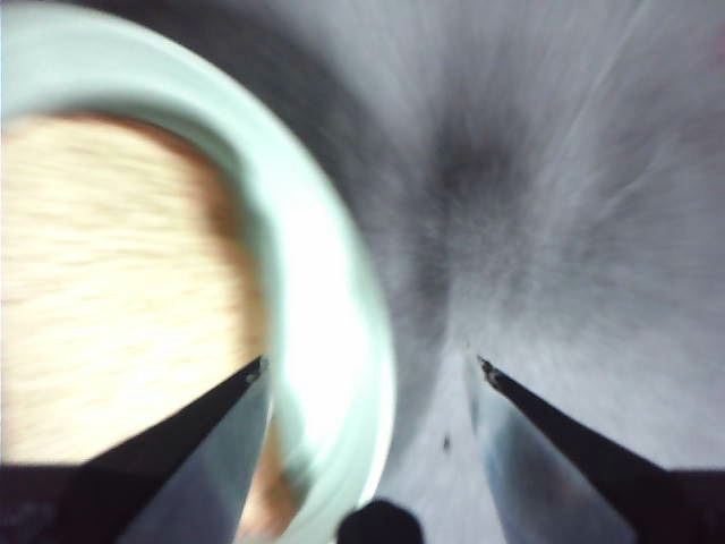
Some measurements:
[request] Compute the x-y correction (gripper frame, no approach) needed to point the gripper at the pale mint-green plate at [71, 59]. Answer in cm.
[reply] Left 9.4 cm, up 7.6 cm
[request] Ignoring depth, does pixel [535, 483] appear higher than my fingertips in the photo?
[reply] No
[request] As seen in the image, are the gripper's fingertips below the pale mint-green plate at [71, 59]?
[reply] Yes
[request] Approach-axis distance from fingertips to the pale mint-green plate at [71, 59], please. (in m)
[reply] 0.060 m
